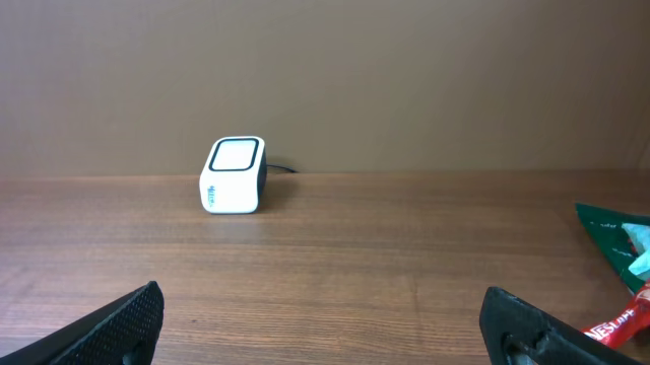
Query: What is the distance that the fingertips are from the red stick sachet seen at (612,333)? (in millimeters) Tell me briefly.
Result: About 315 millimeters from the red stick sachet seen at (612,333).
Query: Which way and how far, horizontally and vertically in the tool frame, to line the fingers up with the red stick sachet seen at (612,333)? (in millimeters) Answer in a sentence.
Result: The alignment correction needed for the red stick sachet seen at (612,333) in the tool frame is 242 millimeters right and 158 millimeters down.
